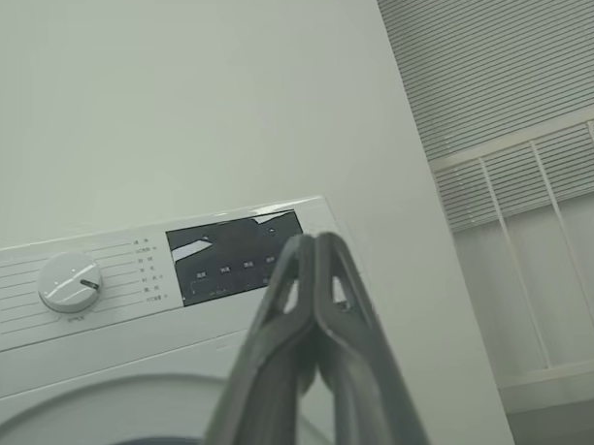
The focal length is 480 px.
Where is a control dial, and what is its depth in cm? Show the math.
Location: (71, 280)
Edges: (69, 253), (69, 312)
Size in the image = 312 - 253 = 59 px
Actual size ≈ 5.7 cm
Distance from the camera = focal length * actual size / size in the image = 480 * 5.7 / 59 = 46.4 cm
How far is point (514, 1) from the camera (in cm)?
191.4
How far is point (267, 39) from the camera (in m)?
1.306
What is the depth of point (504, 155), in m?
1.954
